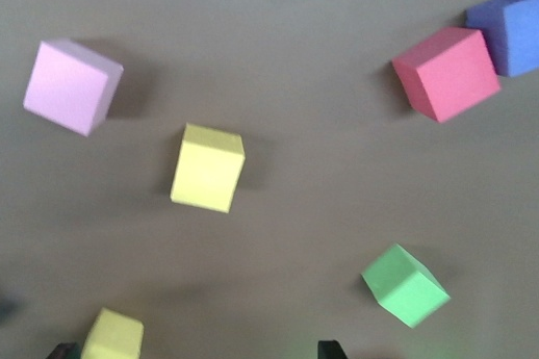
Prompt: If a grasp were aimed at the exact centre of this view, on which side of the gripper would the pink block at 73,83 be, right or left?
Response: Left

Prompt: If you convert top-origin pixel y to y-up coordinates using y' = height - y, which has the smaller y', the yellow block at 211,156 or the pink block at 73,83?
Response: The yellow block

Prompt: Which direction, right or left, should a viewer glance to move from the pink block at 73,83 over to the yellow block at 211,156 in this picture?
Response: Right

